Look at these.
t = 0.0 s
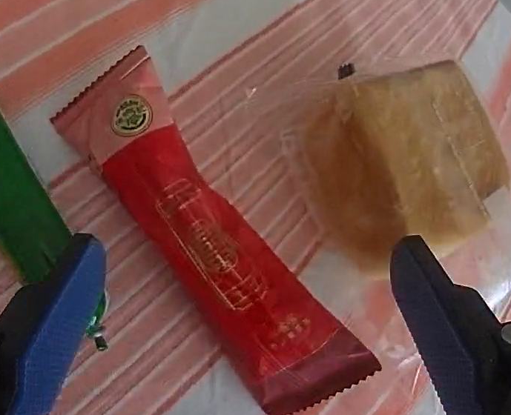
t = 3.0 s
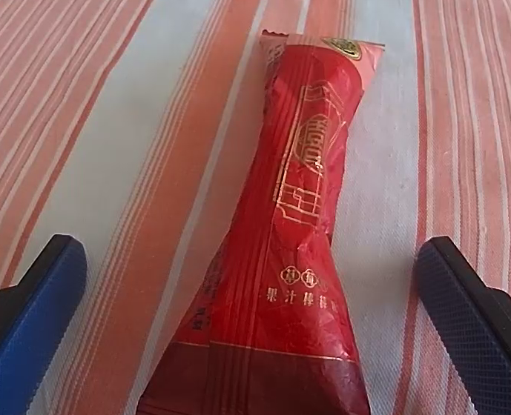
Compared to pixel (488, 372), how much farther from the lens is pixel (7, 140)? 65 mm.
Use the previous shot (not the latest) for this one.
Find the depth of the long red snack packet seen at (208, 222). 130 mm.
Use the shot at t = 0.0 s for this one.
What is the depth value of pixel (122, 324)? 139 mm.
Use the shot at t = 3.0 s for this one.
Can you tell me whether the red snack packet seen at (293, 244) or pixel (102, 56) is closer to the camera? The red snack packet seen at (293, 244).
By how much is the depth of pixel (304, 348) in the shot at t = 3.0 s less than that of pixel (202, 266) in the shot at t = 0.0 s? 50 mm.
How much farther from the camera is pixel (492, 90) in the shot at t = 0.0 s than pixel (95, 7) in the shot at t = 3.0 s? 68 mm.
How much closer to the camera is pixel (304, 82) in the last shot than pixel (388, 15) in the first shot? 101 mm.
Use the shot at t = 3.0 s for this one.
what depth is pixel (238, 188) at 132 mm.
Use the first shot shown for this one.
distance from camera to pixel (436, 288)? 90 mm.
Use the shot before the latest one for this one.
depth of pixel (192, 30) 175 mm.
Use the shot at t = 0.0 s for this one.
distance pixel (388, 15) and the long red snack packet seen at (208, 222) 163 mm.
